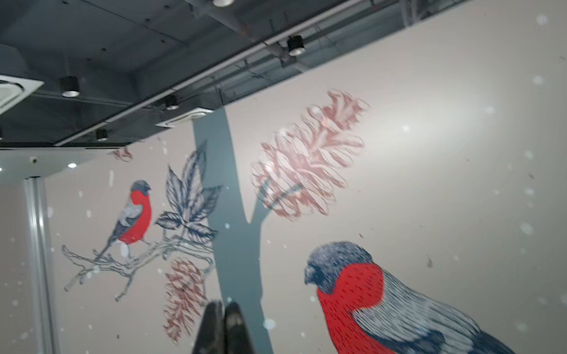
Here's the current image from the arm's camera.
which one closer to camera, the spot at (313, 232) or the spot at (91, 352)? the spot at (313, 232)
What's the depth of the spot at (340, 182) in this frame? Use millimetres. about 572mm
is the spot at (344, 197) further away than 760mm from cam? no
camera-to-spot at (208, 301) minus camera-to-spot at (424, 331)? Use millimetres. about 135mm
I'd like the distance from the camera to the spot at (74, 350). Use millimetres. about 811mm
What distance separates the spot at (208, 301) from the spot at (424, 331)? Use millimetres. about 375mm
